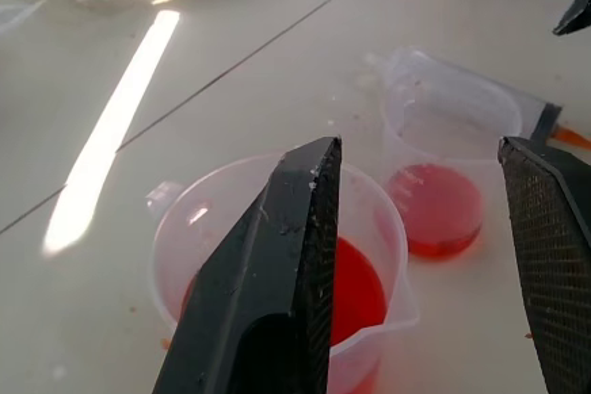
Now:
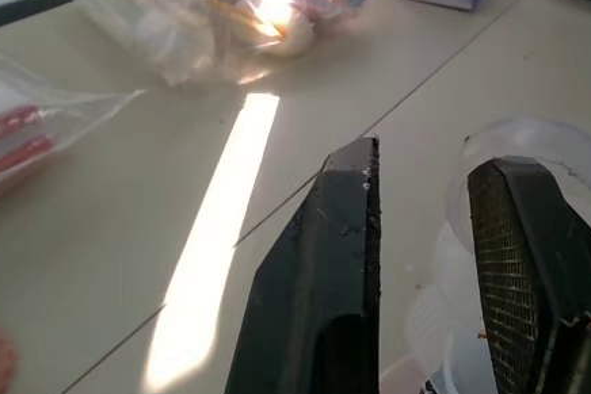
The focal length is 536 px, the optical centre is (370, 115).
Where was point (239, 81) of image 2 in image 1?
[152, 1]
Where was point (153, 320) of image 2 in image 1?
[55, 197]
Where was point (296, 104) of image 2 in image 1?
[206, 21]
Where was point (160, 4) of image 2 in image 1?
out of view
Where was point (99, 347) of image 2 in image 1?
[3, 219]
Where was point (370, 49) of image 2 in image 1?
out of view
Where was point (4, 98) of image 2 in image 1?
out of view
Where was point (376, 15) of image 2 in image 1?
out of view
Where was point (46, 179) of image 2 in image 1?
out of view
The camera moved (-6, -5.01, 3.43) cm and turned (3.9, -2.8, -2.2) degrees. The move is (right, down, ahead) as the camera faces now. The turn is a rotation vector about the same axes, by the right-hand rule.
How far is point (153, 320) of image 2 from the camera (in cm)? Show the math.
Same point in image 1: (55, 197)
Lens distortion: small
Without the rotation = (55, 197) rotated by (-3.9, 2.8, 2.2) degrees = (82, 220)
Shift in y = 220 − 320 = -100 px
Pixels from centre = 220 − 115 = 105 px
Depth = (focal length × move down − pixels from centre × move ahead) ÷ shift = (536 × (-5.01) − 105 × 3.43) ÷ (-100) = (-2685.36 − 360.15) ÷ (-100) = -3045.51 ÷ (-100) = 30.5 cm
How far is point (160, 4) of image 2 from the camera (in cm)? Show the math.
Same point in image 1: out of view, so can't triangulate
Depth ≈ 47.0 cm
